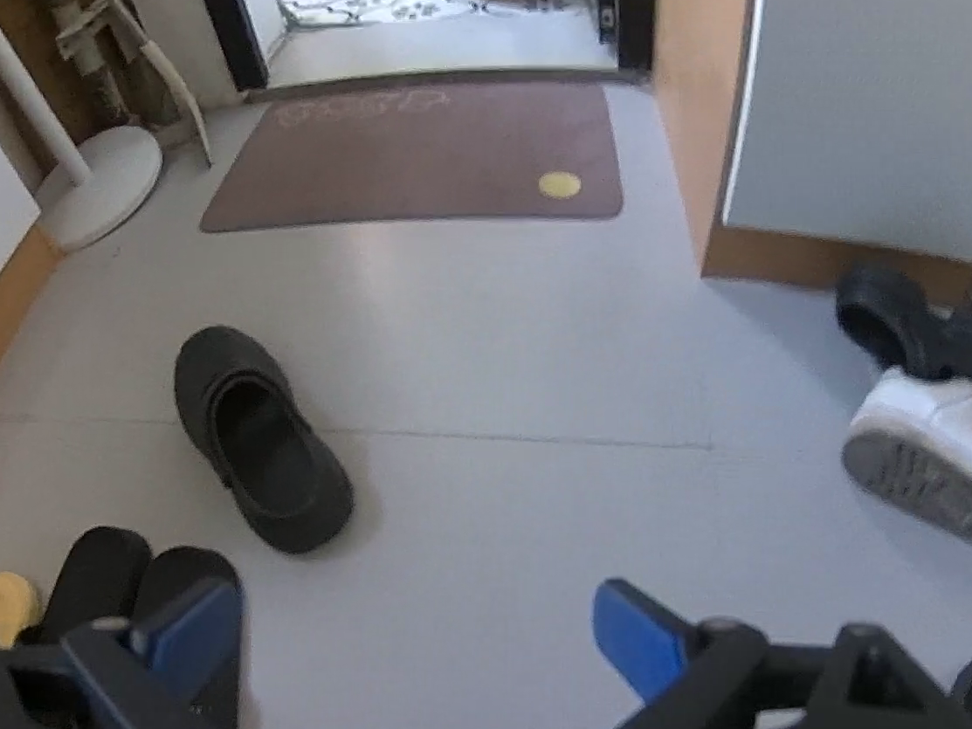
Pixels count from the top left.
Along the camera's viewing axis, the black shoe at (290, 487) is 540 millimetres out.
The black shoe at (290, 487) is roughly 89 millimetres across.
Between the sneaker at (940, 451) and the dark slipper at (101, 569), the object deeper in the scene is the dark slipper.
